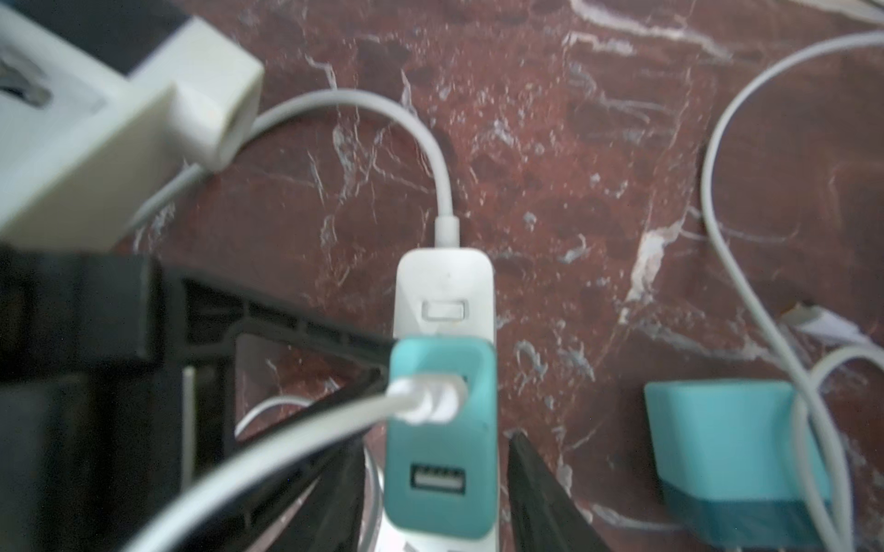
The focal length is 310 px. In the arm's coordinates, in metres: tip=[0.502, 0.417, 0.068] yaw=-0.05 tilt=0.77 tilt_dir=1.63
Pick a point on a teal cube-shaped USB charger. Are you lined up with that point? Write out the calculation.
Teal cube-shaped USB charger: pixel (459, 430)
Spot straight below the gripper: (436, 448)
Gap right in the image ≈ 0.008 m
Gap up in the image ≈ 0.007 m
Image right, in the arm's axes = (cos(yaw), sin(yaw)) = (cos(-0.05), sin(-0.05)) = (0.999, -0.050)
Image up, in the arm's axes = (-sin(yaw), cos(yaw)) = (0.050, 0.999)
Move = gap right * image right + gap up * image up = 0.008 * (0.999, -0.050) + 0.007 * (0.050, 0.999) = (0.008, 0.007) m
Goal = tip + move = (0.502, 0.417) + (0.008, 0.007) = (0.510, 0.424) m
Length of the move = sqrt(0.008^2 + 0.007^2) = 0.011 m
Lined up (within 0.02 m)? 0.011 < 0.02, so yes
